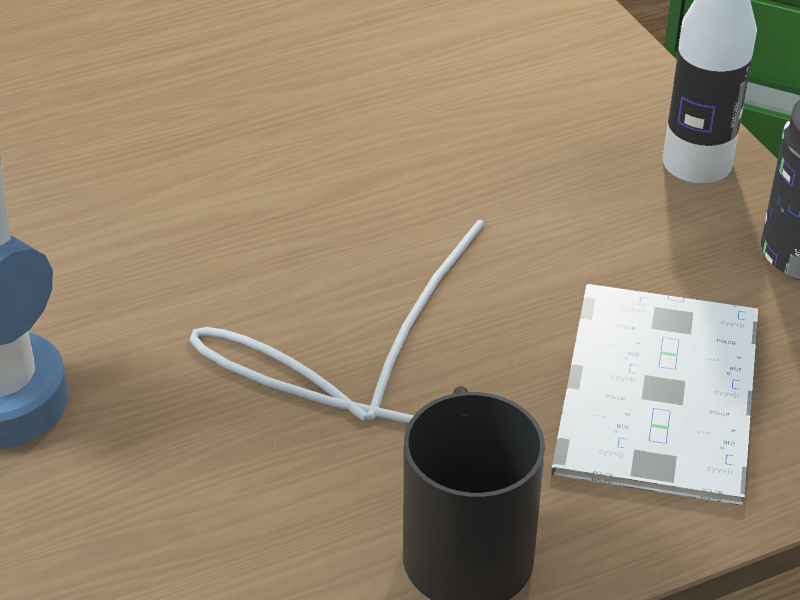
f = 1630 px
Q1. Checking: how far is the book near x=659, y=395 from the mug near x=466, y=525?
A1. 0.250 m

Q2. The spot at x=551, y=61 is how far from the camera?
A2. 1.520 m

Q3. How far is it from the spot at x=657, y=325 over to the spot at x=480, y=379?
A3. 0.146 m

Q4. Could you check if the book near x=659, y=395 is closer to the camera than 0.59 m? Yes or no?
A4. no

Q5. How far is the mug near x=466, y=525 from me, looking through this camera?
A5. 1.002 m

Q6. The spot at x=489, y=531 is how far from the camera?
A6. 1.007 m

